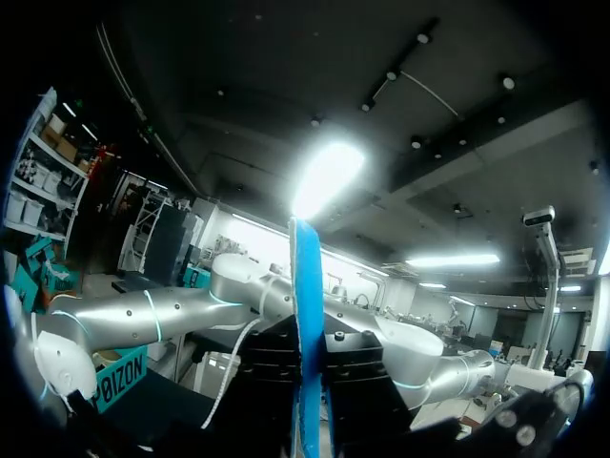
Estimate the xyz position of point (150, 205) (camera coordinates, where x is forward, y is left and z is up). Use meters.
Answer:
(3.222, 3.418, 0.643)

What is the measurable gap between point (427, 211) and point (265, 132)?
235.6 cm

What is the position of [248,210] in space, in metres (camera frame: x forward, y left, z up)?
(4.341, 1.413, 0.572)

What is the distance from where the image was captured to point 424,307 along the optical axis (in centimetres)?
454.9

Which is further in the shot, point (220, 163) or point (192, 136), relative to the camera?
point (220, 163)

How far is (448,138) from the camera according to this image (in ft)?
4.399

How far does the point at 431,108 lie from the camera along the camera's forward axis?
117.8 cm

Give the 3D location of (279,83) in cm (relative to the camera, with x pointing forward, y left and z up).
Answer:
(145.2, 29.2, 140.5)

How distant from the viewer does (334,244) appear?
15.420 ft

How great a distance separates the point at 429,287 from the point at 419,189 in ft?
12.908

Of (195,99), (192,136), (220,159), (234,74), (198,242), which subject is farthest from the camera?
(198,242)

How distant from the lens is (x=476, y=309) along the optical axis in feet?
13.132

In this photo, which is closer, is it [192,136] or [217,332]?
[217,332]

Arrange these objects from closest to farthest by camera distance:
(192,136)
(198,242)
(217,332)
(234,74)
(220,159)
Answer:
(217,332), (234,74), (192,136), (220,159), (198,242)

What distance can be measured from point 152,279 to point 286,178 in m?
2.290

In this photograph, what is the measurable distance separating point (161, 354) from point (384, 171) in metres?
2.825

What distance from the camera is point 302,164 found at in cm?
253.3

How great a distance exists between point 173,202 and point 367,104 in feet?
13.624

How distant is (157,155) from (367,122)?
412.5cm

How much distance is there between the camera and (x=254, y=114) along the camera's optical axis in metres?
1.911

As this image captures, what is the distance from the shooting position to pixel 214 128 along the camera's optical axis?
2.234 meters

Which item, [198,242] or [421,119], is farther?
[198,242]

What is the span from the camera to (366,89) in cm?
128.5
